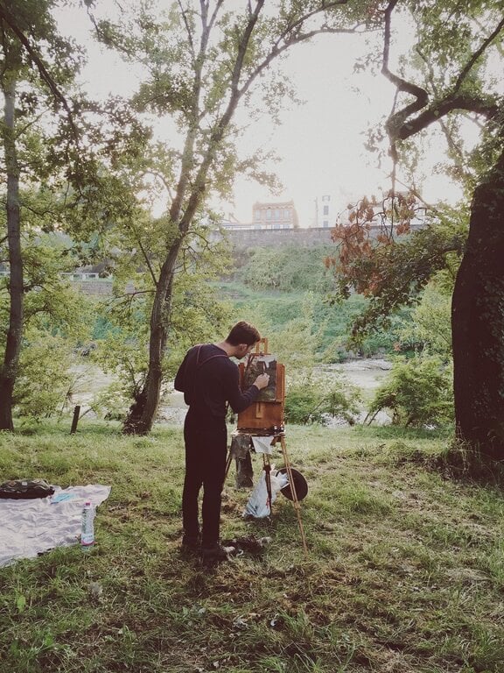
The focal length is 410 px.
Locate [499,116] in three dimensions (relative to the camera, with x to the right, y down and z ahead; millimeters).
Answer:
(3066, -2719, 5070)

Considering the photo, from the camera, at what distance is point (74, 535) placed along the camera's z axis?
367 cm

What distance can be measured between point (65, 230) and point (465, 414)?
23.8 feet

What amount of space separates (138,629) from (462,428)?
4.72 meters

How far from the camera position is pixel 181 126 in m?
7.53

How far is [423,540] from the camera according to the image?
3.76 m

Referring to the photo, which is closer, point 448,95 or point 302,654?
point 302,654

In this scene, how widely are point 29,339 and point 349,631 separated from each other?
12.1m

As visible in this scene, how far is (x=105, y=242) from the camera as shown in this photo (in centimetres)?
907

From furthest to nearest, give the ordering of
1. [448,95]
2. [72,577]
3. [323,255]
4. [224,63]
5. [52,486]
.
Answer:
[323,255] > [224,63] > [448,95] > [52,486] > [72,577]

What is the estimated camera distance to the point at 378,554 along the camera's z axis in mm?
3512

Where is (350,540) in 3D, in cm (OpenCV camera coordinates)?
(90, 187, 375)

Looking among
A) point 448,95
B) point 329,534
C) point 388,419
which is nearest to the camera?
point 329,534

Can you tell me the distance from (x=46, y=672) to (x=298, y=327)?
1375cm

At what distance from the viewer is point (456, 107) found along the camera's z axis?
5758 mm

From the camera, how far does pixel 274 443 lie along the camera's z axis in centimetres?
387

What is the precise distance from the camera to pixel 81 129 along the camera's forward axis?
5.12 meters

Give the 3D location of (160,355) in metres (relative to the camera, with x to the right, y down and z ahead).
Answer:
(-2.18, 0.45, 9.73)

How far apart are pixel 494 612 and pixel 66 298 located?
36.1 ft

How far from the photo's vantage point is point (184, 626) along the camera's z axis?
2613 mm

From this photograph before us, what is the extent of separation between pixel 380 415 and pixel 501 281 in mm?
10078

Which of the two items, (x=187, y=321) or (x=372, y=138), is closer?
(x=372, y=138)

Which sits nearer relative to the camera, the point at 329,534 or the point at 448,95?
the point at 329,534
